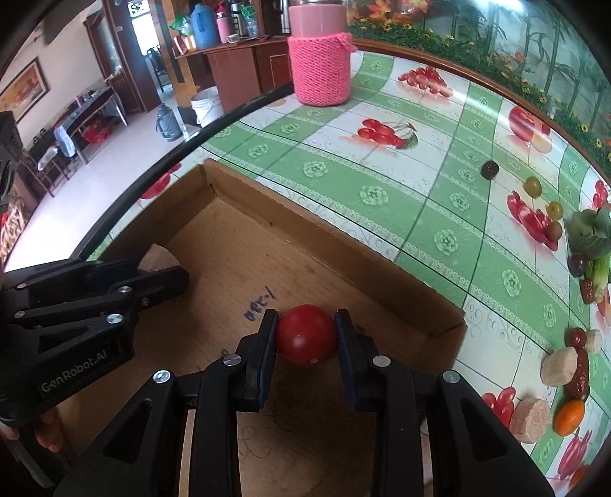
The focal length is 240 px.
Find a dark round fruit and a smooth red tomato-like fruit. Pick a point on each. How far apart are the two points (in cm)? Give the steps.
Dark round fruit: pixel (490, 169), depth ~ 17.6 cm
Smooth red tomato-like fruit: pixel (306, 335), depth ~ 9.7 cm
Offset in the image plane ~ 23.0 cm
Depth offset = 17.6 - 9.7 = 7.9 cm
Distance = sqrt(offset in the image plane**2 + depth offset**2) = sqrt(23.0**2 + 7.9**2) = 24.3 cm
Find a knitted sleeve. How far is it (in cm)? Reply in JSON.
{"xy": [323, 65], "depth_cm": 20.7}
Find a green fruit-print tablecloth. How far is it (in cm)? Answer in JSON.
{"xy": [382, 161], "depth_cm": 19.7}
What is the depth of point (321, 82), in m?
0.227
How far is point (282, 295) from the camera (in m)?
0.137
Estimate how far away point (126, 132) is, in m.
2.082
